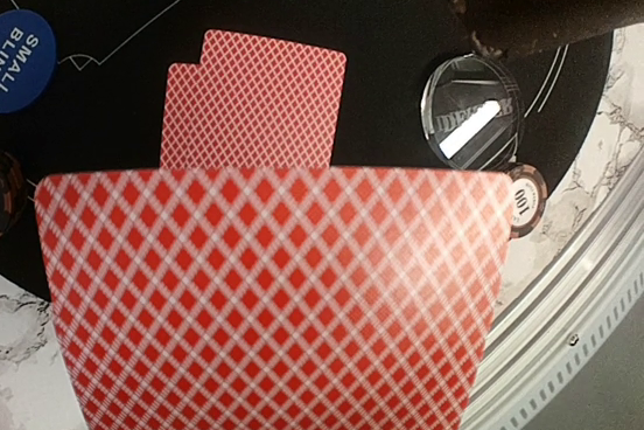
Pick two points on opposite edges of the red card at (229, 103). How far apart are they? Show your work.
Physical size ≈ 7.5 cm
Edge pixels: (167, 97), (336, 115)
Size in pixels = √((336 − 167)² + (115 − 97)²) = 170 px
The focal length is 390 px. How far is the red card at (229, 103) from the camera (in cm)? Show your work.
Distance from the camera = focal length × physical size / size in pixels = 390 × 7.5 / 170 = 17.2 cm
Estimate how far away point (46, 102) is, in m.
0.149
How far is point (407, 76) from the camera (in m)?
0.169
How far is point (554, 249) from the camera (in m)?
0.212
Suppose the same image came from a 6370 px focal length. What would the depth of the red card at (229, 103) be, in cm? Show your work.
Distance from the camera = focal length × physical size / size in pixels = 6370 × 7.5 / 170 = 281.0 cm
